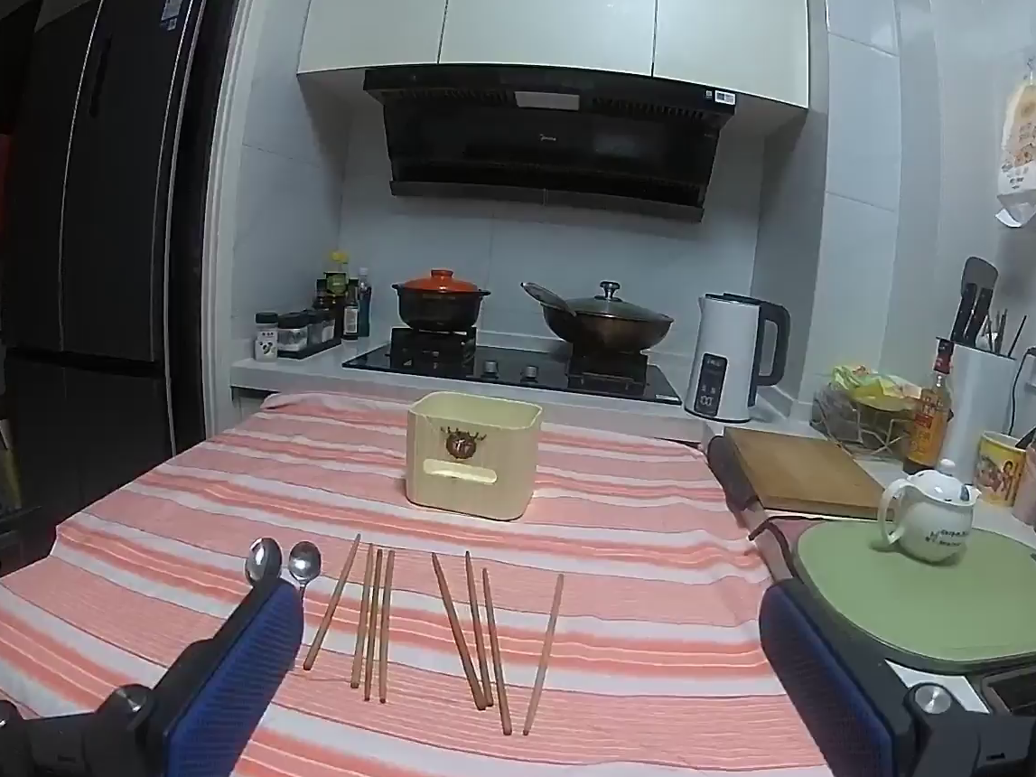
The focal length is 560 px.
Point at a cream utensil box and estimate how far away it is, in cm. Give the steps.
Position in the image: (471, 448)
Edge pixels: (406, 446), (536, 464)
Span in pixels = sqrt((536 - 406)**2 + (464 - 446)**2) = 131 px
True span ~ 16.8 cm
Depth = focal length * true span / span in pixels = 560 * 16.8 / 131 = 71.8 cm
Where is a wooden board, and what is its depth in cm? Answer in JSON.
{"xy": [797, 473], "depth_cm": 72.5}
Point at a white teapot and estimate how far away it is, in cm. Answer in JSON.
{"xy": [932, 501], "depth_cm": 47.1}
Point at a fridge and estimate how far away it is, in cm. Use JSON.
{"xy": [94, 146], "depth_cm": 96.7}
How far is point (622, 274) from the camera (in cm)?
156.0
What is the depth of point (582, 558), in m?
0.62
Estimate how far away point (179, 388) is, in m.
1.08
